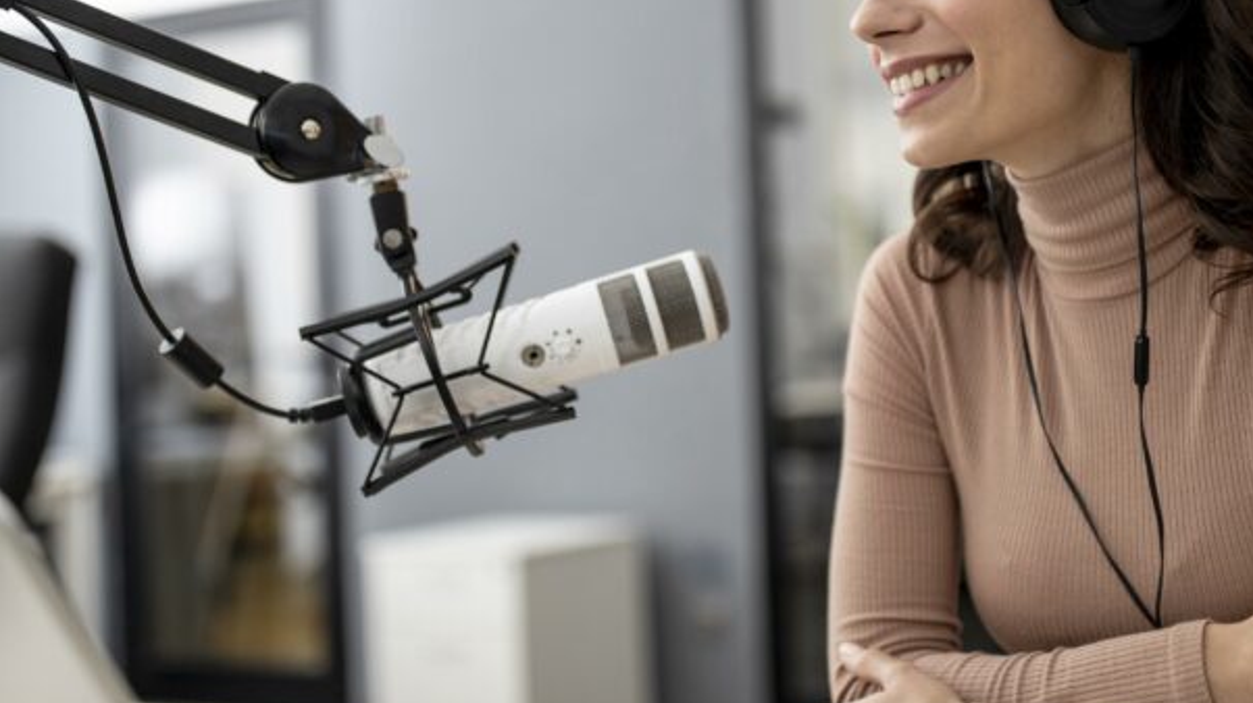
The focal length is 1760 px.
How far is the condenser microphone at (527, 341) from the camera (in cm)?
87.3
